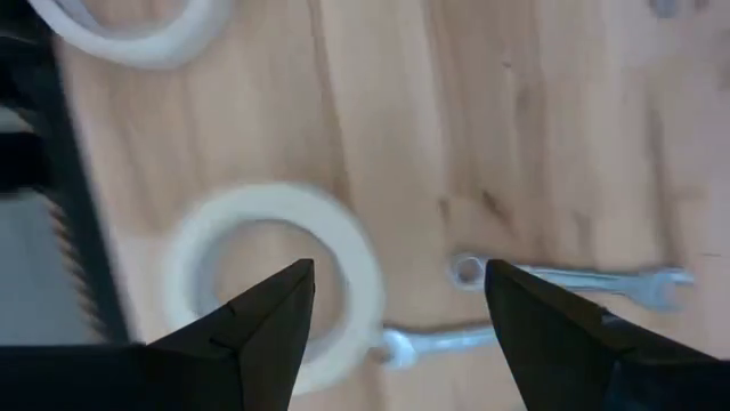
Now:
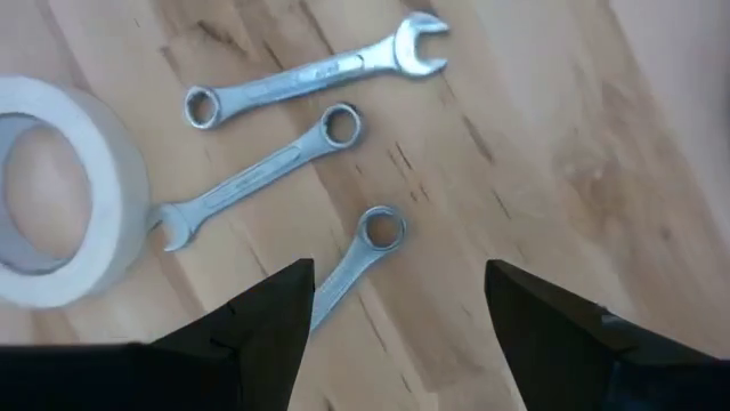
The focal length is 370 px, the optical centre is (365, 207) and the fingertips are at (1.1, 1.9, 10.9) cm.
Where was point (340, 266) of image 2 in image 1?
out of view
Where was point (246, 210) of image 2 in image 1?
[469, 358]
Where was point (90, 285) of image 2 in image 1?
[329, 381]
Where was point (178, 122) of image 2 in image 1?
[433, 267]
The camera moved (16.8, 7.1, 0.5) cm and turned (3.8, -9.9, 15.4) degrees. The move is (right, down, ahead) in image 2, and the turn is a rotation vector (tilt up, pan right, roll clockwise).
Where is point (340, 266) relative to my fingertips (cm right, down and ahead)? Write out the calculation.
Match in image 1: out of view, so can't triangulate
Estimated depth ≈ 17.0 cm
Right of the camera = (x − centre x) × depth / focal length = (340 − 365) × 17.0 / 370 = -1.1 cm
Down from the camera = (y − centre y) × depth / focal length = (266 − 207) × 17.0 / 370 = 2.7 cm
Offset = (right, down, depth) − fingertips = (-1.1, 2.7, 17.0) − (1.1, 1.9, 10.9) = (-2.2, 0.8, 6.1) cm
Between the fingers? no
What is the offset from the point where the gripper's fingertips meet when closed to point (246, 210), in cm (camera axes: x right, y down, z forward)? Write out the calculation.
Match in image 1: (469, 358)
Lens distortion: small
With the camera's turn undone = (469, 358) rotated by (-3.8, 9.9, -15.4) degrees = (591, 354)
Disparity in x = 591 − 246 = 345 px
Pixels from centre = 591 − 365 = 226 px
Depth = (focal length × move right − pixels from centre × move ahead) / disparity = (370 × 16.8 − 226 × 0.5) / 345 = (6216 − 113) / 345 = 6103 / 345 = 17.7 cm
Right of the camera = (x − centre x) × depth / focal length = (246 − 365) × 17.7 / 370 = -5.7 cm
Down from the camera = (y − centre y) × depth / focal length = (210 − 207) × 17.7 / 370 = 0.1 cm
Offset = (right, down, depth) − fingertips = (-5.7, 0.1, 17.7) − (1.1, 1.9, 10.9) = (-6.8, -1.8, 6.8) cm
Between the fingers? no
